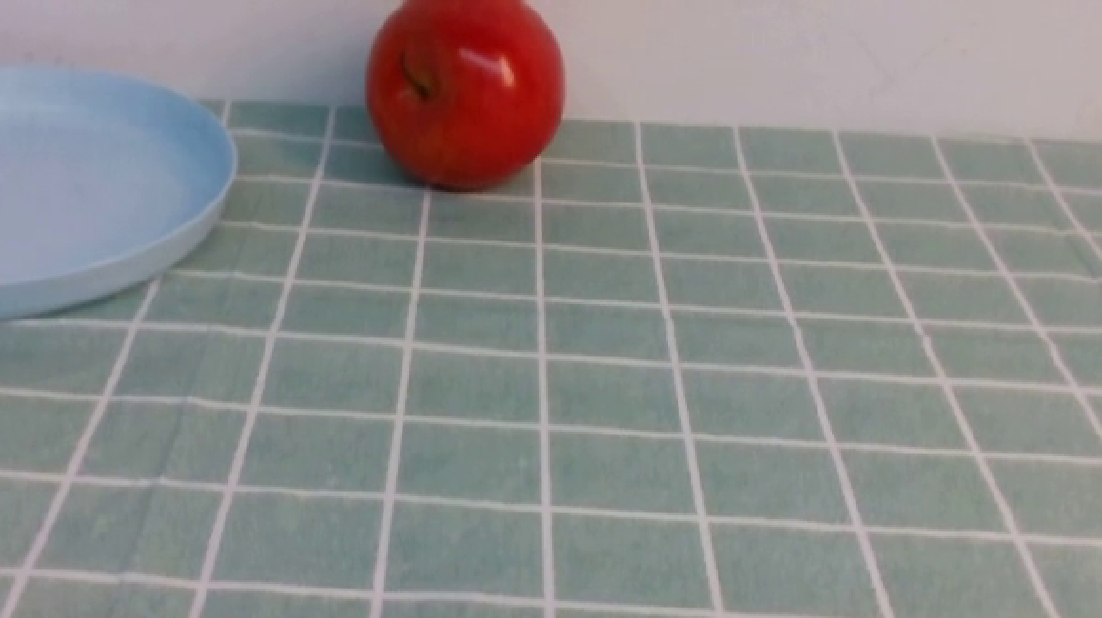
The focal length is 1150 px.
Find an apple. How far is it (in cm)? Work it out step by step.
Position in the image: (465, 92)
Edge pixels: (368, 96), (564, 96)
Apparent size = 564 − 368 = 196 px
Real size ≈ 7.6 cm
Depth = focal length × real size / apparent size = 1150 × 7.6 / 196 = 44.6 cm
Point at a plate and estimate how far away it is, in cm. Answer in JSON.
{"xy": [18, 181], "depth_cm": 43.9}
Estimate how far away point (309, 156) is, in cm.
47.3
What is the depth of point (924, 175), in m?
0.501
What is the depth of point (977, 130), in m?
0.534
